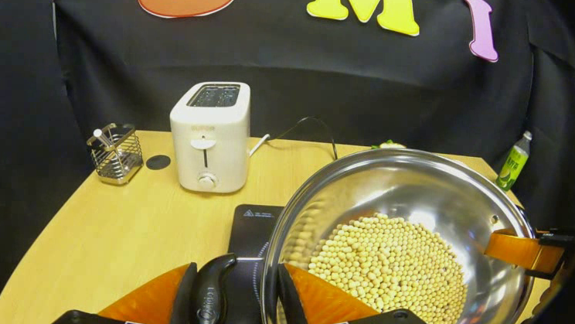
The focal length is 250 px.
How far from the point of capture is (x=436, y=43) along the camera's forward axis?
56.5 centimetres

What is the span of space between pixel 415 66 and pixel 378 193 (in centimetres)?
58.0

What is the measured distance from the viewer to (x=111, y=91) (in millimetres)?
520

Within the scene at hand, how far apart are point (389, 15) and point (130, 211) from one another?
31.73 inches

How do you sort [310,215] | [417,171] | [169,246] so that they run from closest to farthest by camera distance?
[310,215] → [417,171] → [169,246]

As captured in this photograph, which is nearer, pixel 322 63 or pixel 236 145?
pixel 236 145

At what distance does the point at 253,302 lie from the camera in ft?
0.645

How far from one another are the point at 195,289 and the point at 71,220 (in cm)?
35.1

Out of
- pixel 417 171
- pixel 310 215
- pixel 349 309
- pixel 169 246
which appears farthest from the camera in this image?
pixel 169 246

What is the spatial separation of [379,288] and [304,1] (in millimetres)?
661

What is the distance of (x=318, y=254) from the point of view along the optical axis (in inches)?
7.95

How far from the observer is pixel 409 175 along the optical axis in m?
0.237

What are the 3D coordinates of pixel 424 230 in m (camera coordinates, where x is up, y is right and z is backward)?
(-0.083, 0.155, -0.234)

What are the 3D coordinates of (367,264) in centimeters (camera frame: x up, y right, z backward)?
(-10.2, 7.5, -19.6)

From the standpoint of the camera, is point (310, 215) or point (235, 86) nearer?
point (310, 215)

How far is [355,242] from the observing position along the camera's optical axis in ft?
0.706

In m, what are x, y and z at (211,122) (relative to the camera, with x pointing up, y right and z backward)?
(0.062, -0.103, -0.322)

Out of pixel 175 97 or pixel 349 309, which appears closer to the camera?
pixel 349 309

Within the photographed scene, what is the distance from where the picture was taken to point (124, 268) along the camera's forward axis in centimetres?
24.1

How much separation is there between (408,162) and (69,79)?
80.4 cm

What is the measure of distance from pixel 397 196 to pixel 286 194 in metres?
0.227

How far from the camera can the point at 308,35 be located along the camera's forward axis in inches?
21.67

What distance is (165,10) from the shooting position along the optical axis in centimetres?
44.1
